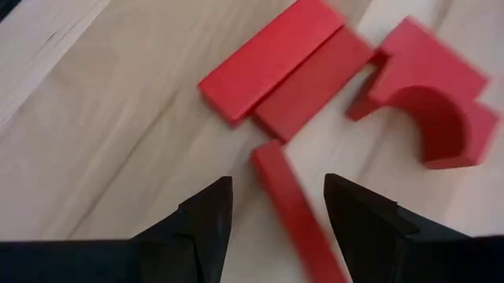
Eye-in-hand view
Q1. the depth at the narrow red block located at (293,206), in inches?
A1. 4

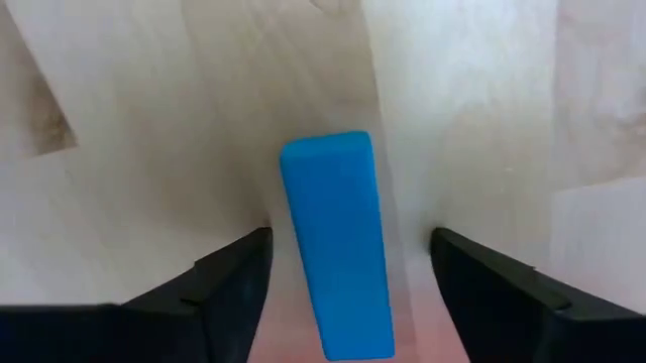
Q2. the depth at the blue block located at (338,242), in inches?
A2. 3

